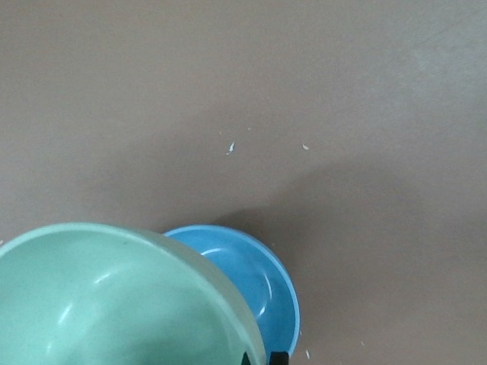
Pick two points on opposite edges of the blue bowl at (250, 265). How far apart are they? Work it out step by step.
Physical span ~ 10.4 cm
Edge pixels: (203, 225), (297, 337)
Span in the image = sqrt((297 - 203)**2 + (337 - 225)**2) = 146 px
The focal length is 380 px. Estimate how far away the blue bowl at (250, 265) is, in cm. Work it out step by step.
Depth = focal length * physical span / span in the image = 380 * 10.4 / 146 = 27.1 cm
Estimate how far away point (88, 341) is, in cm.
18.5
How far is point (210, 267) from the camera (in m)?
0.153
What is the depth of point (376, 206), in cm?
29.7
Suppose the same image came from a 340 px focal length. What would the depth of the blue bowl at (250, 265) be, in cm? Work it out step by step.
Depth = focal length * physical span / span in the image = 340 * 10.4 / 146 = 24.2 cm
